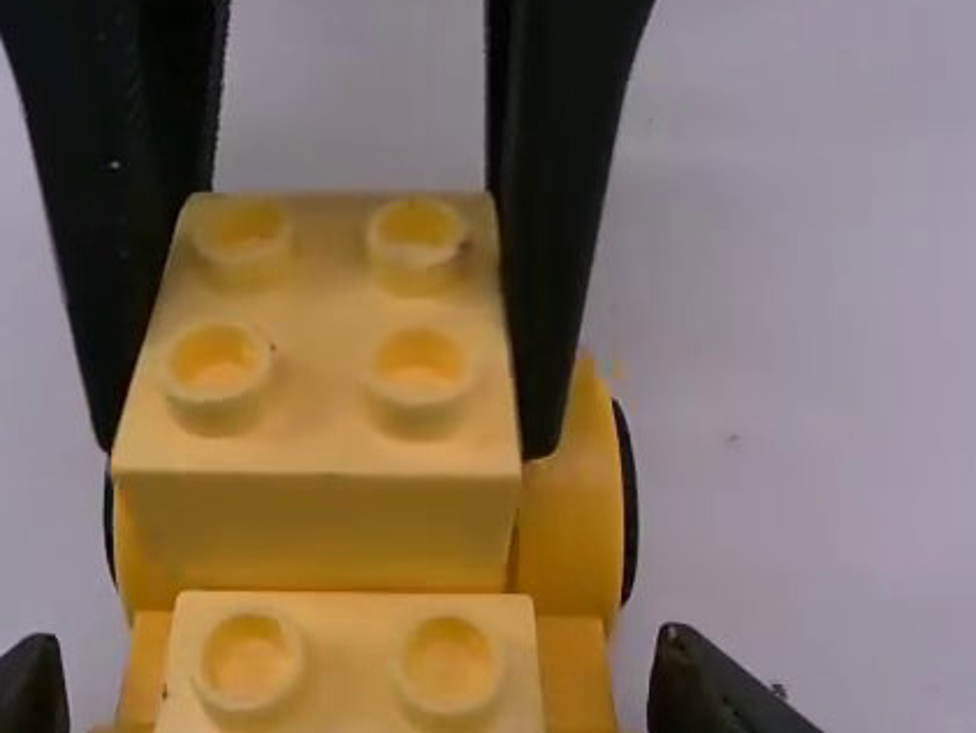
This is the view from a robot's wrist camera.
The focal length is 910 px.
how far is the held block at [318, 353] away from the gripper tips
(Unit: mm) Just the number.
39

